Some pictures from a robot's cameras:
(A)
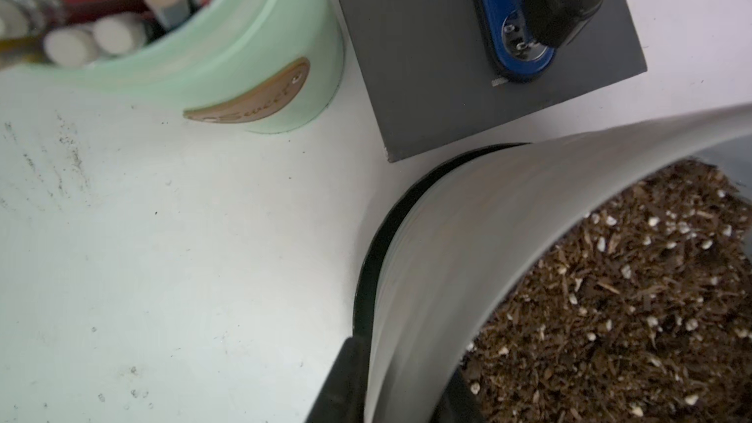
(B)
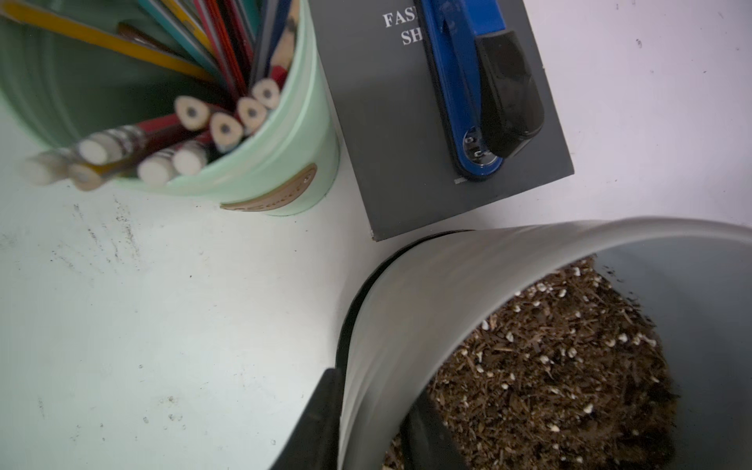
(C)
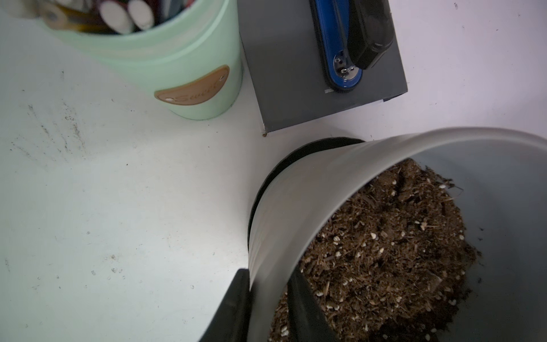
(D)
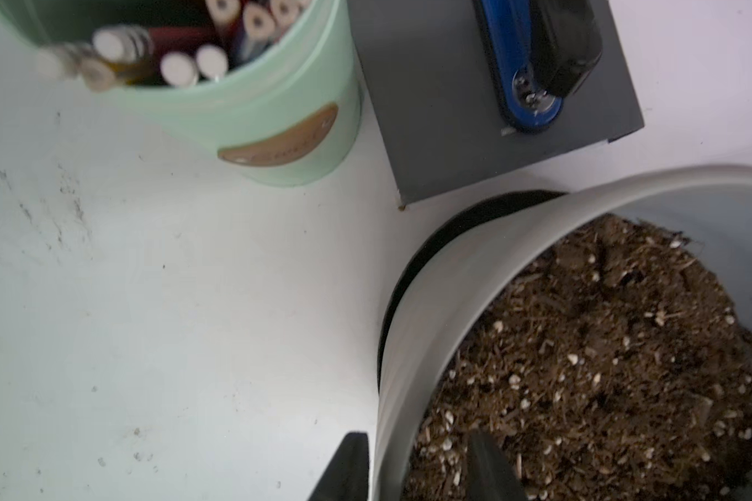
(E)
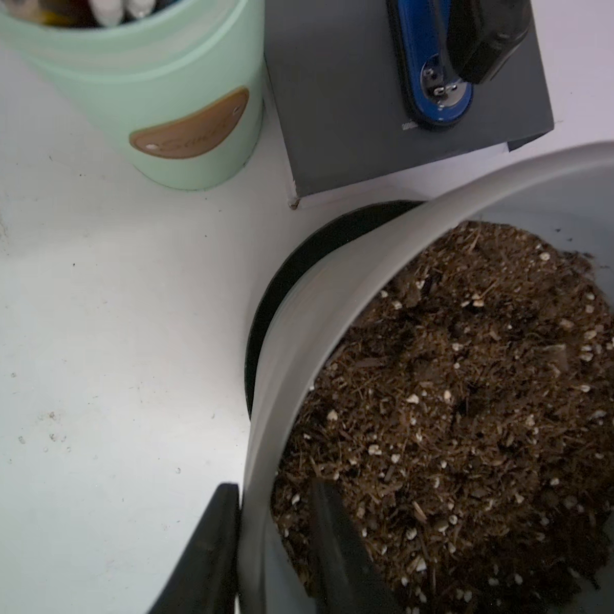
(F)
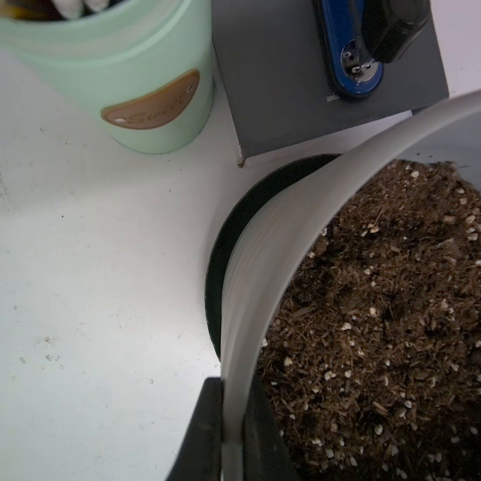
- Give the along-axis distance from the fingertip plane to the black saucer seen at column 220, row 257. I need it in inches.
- About 5.7 in.
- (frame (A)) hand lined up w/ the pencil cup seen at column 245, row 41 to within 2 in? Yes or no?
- No.
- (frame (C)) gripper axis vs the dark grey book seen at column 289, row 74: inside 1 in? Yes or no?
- No.
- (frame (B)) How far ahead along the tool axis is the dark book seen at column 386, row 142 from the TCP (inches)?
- About 5.8 in.
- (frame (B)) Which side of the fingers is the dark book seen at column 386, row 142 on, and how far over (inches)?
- Right: 0.4 in.
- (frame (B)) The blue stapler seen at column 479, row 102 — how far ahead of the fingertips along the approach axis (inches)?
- About 5.0 in.
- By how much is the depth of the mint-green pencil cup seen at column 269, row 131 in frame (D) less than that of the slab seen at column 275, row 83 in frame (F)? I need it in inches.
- 1.9 in.
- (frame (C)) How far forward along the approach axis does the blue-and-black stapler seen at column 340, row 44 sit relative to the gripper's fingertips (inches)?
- About 6.4 in.
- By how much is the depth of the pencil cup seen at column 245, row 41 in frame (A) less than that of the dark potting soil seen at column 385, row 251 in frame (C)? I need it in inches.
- 2.1 in.
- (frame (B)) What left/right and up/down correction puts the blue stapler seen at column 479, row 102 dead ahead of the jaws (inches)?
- Right: 2.8 in; up: 3.2 in.
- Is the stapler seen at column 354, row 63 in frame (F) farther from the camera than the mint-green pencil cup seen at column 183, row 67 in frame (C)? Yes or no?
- Yes.
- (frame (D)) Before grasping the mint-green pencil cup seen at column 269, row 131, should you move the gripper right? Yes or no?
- No.
